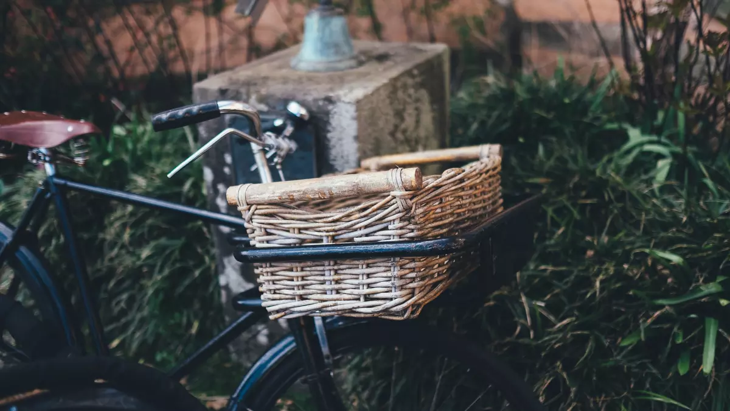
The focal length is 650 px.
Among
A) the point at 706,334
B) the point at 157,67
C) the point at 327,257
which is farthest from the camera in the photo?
the point at 157,67

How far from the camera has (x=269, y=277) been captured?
1.52 metres

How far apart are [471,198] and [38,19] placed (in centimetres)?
314

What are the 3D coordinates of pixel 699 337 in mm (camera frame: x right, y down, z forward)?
(1047, 413, 2043)

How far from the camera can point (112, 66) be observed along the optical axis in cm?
454

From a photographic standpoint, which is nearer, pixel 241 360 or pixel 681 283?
pixel 681 283

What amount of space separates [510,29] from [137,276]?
280cm

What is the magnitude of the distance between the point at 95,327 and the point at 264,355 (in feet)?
1.95

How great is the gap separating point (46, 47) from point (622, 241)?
10.2ft

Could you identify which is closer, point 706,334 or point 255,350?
point 706,334

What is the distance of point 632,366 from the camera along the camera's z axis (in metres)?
2.06

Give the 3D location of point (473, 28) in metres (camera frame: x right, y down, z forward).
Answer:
(0.72, -1.16, 4.31)

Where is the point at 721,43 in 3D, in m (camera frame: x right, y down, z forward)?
(1.28, -0.58, 2.35)

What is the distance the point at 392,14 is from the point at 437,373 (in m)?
3.04

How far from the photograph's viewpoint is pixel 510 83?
338 cm

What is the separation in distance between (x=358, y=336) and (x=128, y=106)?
274 centimetres

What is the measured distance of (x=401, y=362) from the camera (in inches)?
87.0

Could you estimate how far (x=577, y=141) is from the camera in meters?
2.85

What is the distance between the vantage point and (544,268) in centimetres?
235

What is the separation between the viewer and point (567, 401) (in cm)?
205

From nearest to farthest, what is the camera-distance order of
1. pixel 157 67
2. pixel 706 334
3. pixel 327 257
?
pixel 327 257 < pixel 706 334 < pixel 157 67

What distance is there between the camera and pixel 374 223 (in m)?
1.43

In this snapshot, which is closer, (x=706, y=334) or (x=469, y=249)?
(x=469, y=249)
